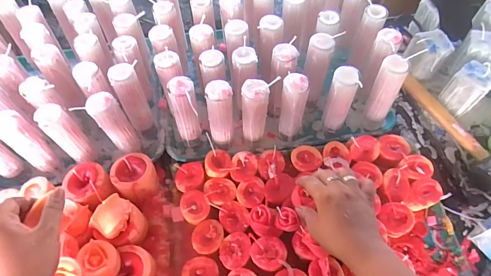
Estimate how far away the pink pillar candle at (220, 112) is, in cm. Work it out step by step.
Edges: (216, 80), (225, 144)
Real size: about 10.9 cm
Apparent size = sqrt((225 - 216)^2 + (144 - 80)^2) = 65 px
Focal length: about 340 px
Distance from the camera = focal length * real size / apparent size = 340 * 10.9 / 65 = 57.0 cm
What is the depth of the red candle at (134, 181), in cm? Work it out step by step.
Edges: (123, 156), (147, 199)
Real size: about 8.3 cm
Apparent size = sqrt((147 - 123)^2 + (199 - 156)^2) = 49 px
Distance from the camera = focal length * real size / apparent size = 340 * 8.3 / 49 = 57.6 cm
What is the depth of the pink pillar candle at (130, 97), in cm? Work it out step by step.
Edges: (117, 64), (144, 130)
Real size: about 12.5 cm
Apparent size = sqrt((144 - 117)^2 + (130 - 64)^2) = 71 px
Distance from the camera = focal length * real size / apparent size = 340 * 12.5 / 71 = 59.9 cm
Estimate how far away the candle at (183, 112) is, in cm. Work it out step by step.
Edges: (178, 76), (189, 141)
Real size: about 11.2 cm
Apparent size = sqrt((189 - 178)^2 + (141 - 76)^2) = 66 px
Distance from the camera = focal length * real size / apparent size = 340 * 11.2 / 66 = 57.7 cm
